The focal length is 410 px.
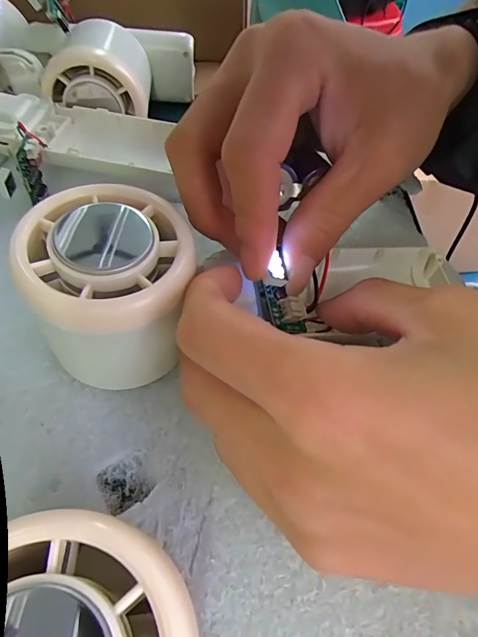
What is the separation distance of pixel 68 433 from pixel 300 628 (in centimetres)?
9.6

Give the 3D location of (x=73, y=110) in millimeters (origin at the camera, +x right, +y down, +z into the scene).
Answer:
(-90, -113, 223)

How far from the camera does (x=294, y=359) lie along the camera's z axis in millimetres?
95

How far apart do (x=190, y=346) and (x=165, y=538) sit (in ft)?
0.22

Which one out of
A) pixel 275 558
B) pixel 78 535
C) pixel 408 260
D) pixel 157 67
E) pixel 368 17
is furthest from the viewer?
pixel 368 17

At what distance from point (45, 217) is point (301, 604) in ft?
0.46

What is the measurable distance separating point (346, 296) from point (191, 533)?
9.3 centimetres

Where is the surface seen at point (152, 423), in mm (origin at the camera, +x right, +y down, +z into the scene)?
(-32, 39, 150)

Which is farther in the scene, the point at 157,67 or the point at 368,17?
the point at 368,17

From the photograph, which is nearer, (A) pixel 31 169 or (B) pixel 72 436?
(B) pixel 72 436

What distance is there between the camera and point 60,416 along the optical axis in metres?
0.15

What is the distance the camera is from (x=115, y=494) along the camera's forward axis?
14.2 centimetres

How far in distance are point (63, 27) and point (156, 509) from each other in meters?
0.27

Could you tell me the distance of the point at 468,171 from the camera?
0.21 metres

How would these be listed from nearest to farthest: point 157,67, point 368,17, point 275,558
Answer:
point 275,558 → point 157,67 → point 368,17

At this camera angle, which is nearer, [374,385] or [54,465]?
[374,385]

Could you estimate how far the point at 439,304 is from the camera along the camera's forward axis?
0.361 feet

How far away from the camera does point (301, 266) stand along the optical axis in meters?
0.14

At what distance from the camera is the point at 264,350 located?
9.9 cm

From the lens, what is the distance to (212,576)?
0.12 metres

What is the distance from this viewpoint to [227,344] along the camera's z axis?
0.335 feet

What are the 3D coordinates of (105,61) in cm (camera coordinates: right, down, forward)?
(-7.0, -13.4, 21.3)

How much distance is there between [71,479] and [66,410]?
0.03 m
